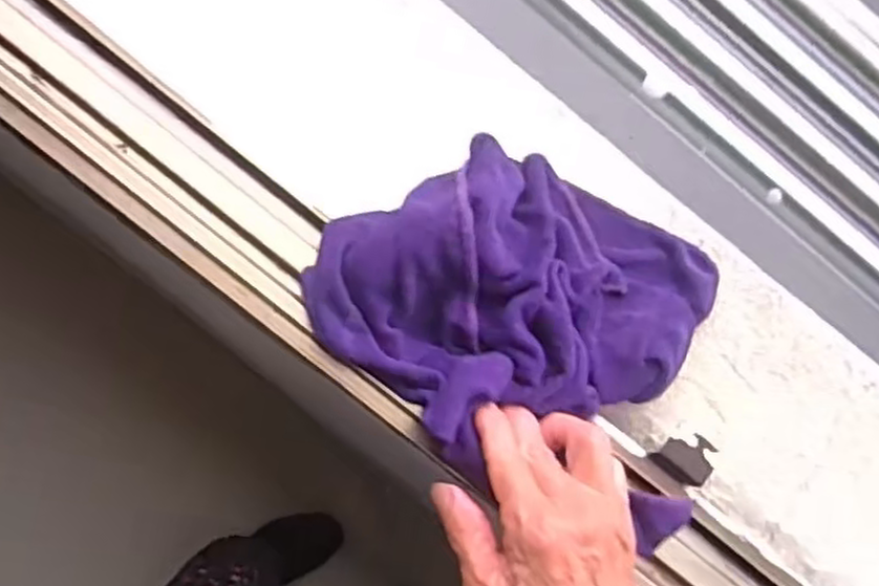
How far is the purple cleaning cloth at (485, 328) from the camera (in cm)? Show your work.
Edge pixels: (415, 187), (647, 403)
Physical size: about 16.6 cm
Size in the image = sqrt((647 - 415)^2 + (403 - 187)^2) = 317 px
Focal length: about 800 px
Depth = focal length * physical size / size in the image = 800 * 16.6 / 317 = 41.9 cm
